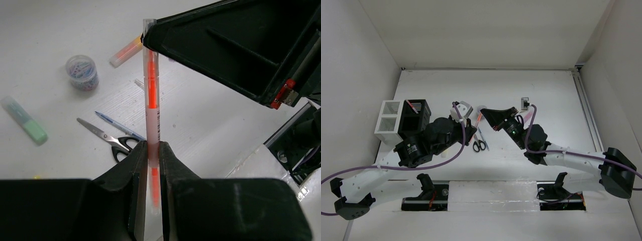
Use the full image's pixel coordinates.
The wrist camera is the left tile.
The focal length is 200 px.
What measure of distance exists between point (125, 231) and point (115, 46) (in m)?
0.482

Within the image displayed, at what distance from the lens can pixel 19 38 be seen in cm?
44.9

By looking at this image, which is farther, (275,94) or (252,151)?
(252,151)

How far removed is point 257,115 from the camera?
492 millimetres

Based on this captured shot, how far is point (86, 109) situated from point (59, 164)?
0.402 feet

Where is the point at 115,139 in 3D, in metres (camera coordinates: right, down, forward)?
(-0.096, 0.040, 0.413)

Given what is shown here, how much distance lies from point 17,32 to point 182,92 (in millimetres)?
406

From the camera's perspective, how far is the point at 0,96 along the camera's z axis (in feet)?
1.319

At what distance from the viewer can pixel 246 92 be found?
122 millimetres

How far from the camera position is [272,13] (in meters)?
0.117

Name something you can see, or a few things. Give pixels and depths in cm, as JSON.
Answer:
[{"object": "blue pen", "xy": [118, 126], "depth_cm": 42.3}, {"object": "orange highlighter", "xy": [125, 52], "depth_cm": 46.8}, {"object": "thin orange pen", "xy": [152, 90], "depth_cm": 12.9}, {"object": "green highlighter", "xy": [25, 120], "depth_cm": 38.3}]

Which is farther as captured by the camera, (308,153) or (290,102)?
(308,153)

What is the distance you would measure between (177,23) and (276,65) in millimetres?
65

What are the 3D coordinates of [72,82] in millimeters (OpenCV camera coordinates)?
(-182, -78, 408)

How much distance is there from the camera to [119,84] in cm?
45.4

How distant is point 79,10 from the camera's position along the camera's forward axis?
0.499 metres

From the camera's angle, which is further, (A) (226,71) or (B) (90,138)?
(B) (90,138)

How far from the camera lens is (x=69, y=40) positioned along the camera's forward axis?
0.468 metres
